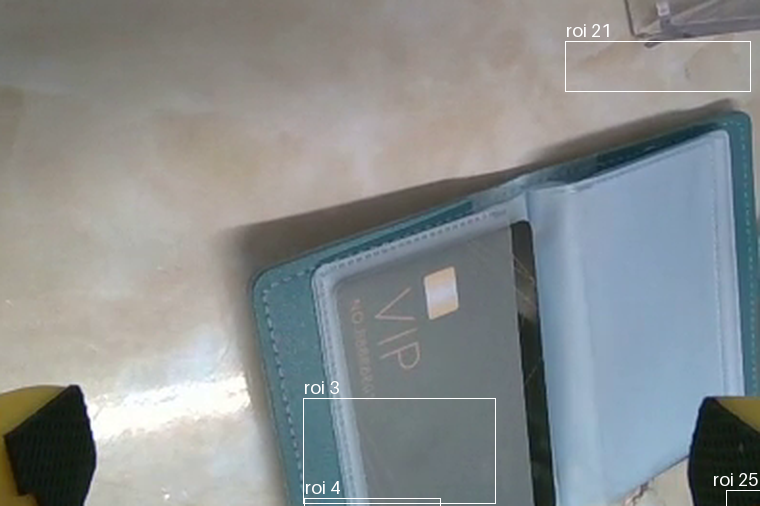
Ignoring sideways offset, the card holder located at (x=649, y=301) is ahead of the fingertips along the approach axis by 10 centimeters.
